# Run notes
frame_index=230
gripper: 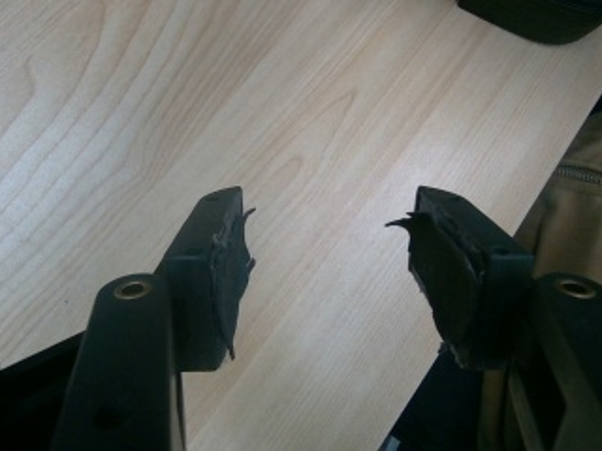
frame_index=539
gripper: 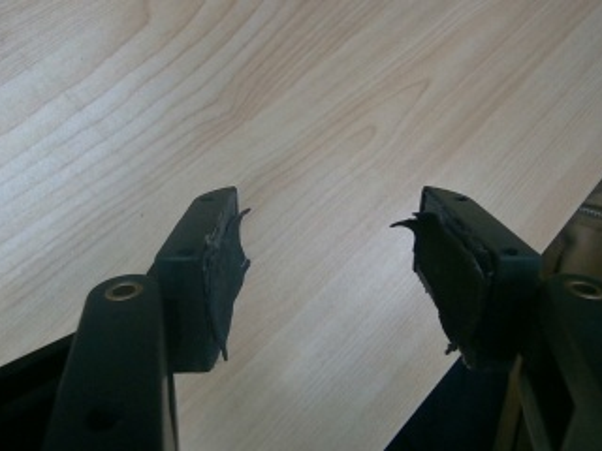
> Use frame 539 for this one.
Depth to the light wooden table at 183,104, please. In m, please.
0.210 meters
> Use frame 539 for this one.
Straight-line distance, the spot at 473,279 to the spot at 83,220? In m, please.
0.176 meters
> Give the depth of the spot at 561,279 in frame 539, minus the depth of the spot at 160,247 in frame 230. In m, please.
-0.126 meters
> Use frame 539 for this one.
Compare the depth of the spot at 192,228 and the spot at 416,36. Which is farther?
the spot at 416,36
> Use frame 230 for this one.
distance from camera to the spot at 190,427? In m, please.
0.197 meters
